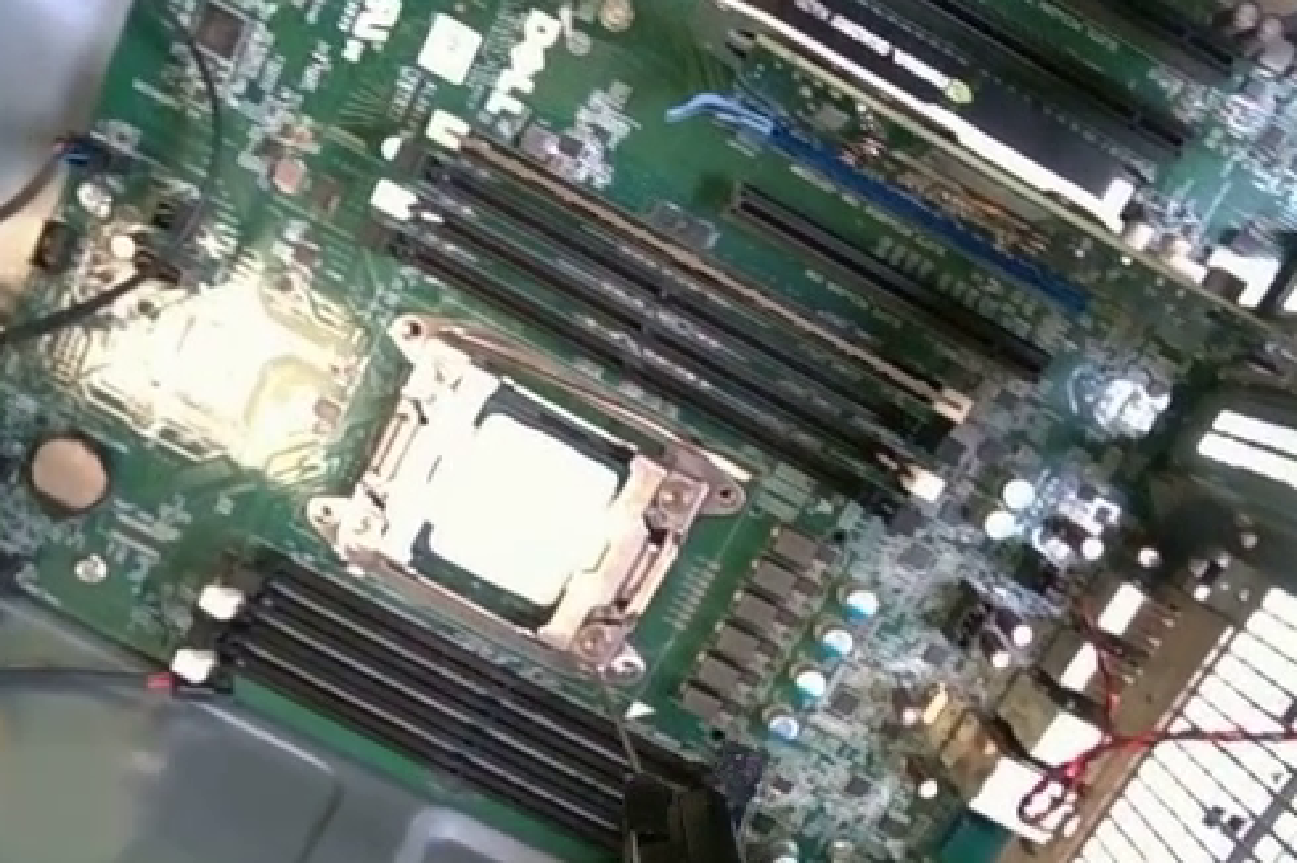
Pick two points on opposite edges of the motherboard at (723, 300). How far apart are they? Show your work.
True size ≈ 28.9 cm
Endpoints: (67, 160), (1191, 400)
Size in pixels = √((1191 - 67)² + (400 - 160)²) = 1149 px
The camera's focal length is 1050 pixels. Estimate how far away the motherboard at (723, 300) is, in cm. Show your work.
Distance = focal length · true size / size in pixels = 1050 · 28.9 / 1149 = 26.4 cm
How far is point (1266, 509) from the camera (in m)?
0.229
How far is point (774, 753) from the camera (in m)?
0.297
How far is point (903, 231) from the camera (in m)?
0.262
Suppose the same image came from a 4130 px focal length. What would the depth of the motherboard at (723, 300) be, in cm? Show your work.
Distance = focal length · true size / size in pixels = 4130 · 28.9 / 1149 = 103.9 cm
